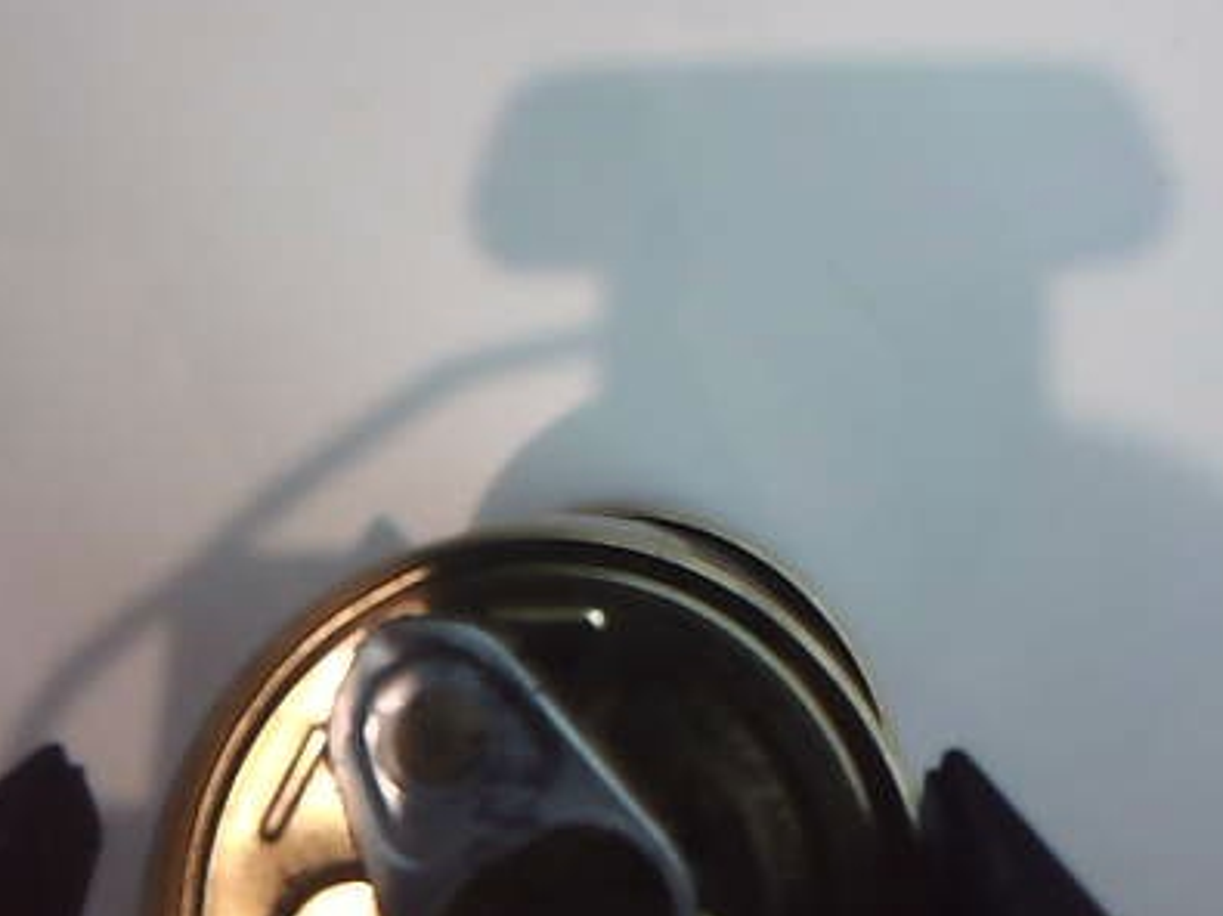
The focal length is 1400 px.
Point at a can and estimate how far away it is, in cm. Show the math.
Location: (707, 694)
Endpoints: (190, 756), (896, 756)
Span in the image = 896 − 190 = 706 px
Actual span ≈ 5.1 cm
Depth = focal length × actual span / span in the image = 1400 × 5.1 / 706 = 10.1 cm
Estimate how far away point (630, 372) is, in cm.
17.4
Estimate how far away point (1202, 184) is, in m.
0.171
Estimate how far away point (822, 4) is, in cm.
17.8
